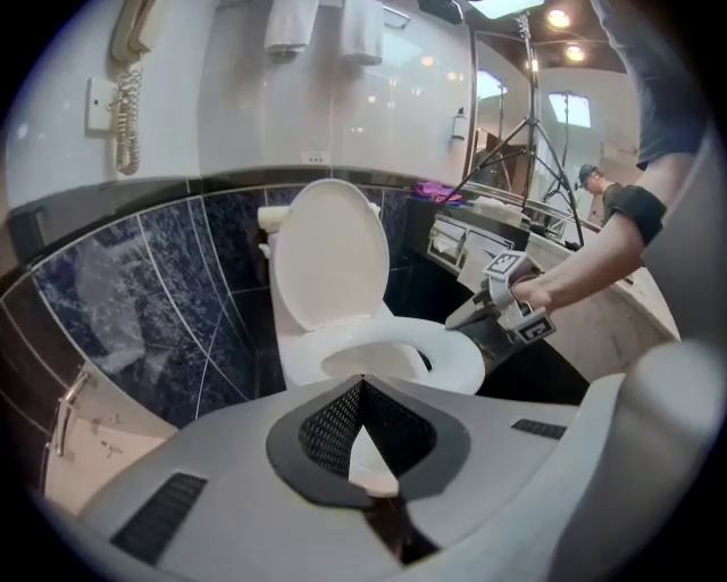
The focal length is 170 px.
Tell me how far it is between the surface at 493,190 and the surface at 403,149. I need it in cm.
Close to 54.6 centimetres.
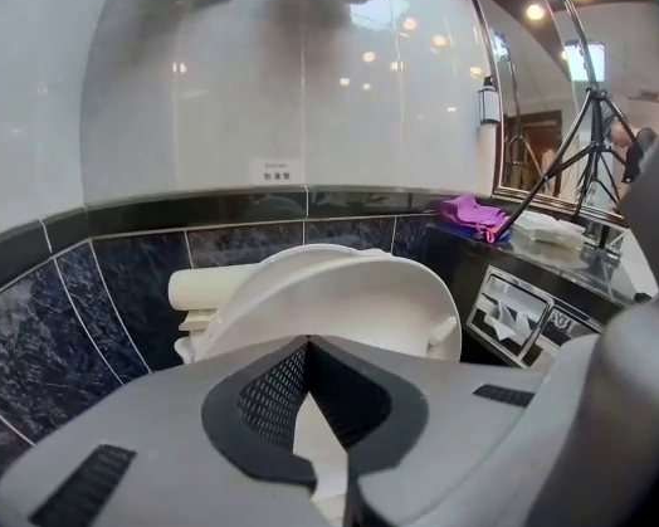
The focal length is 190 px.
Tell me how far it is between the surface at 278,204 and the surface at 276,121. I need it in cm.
Close to 15.4 centimetres.
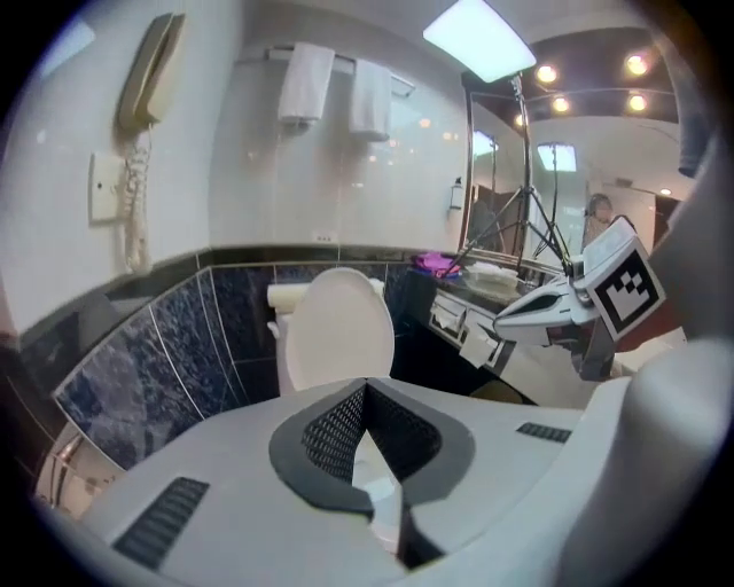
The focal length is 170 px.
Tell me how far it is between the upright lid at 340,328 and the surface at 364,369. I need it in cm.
Close to 17.6 centimetres.
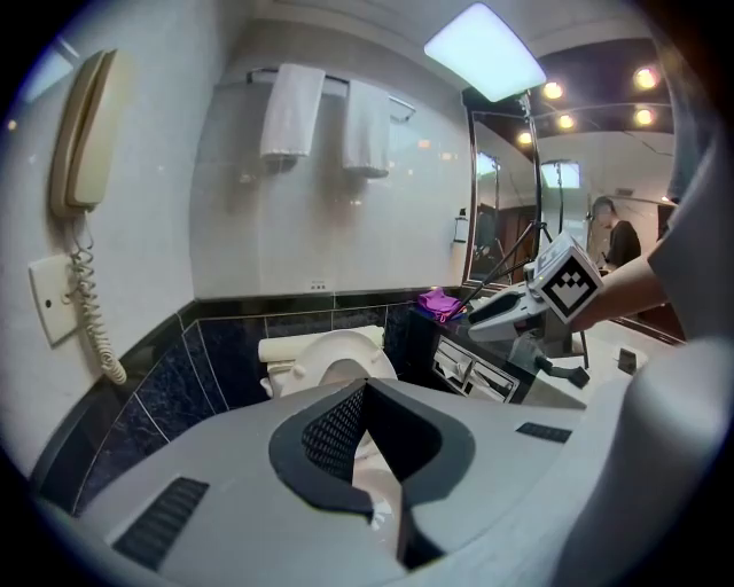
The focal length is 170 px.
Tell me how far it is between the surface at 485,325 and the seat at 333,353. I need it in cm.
Close to 34.7 centimetres.
